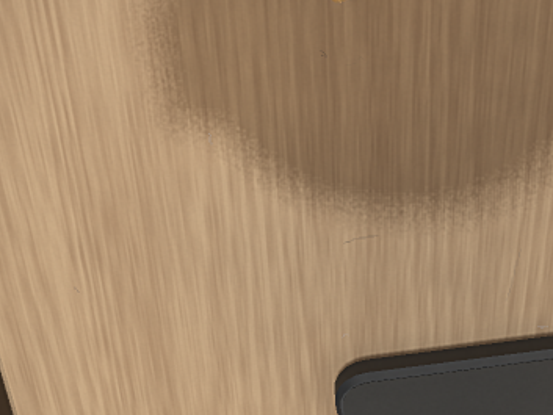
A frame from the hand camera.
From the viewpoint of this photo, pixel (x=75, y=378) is 27 centimeters away.
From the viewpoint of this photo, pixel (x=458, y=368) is 25 centimeters away.
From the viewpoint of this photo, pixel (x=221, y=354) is 26 centimeters away.
